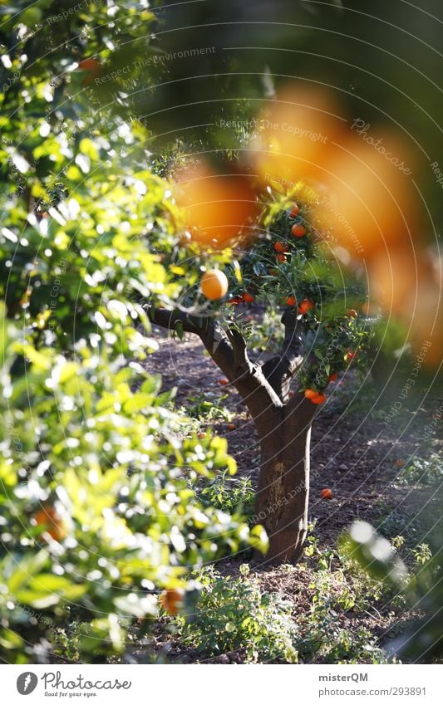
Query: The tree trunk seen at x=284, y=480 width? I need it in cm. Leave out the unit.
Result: 23.3
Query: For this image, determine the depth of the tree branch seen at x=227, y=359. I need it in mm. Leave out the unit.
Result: 4461
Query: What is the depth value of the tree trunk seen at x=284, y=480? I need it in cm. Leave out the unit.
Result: 471.4
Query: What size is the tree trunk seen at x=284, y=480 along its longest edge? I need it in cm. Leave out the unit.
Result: 80.6
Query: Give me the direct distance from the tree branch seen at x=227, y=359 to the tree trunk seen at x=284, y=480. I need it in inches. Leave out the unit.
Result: 27.5
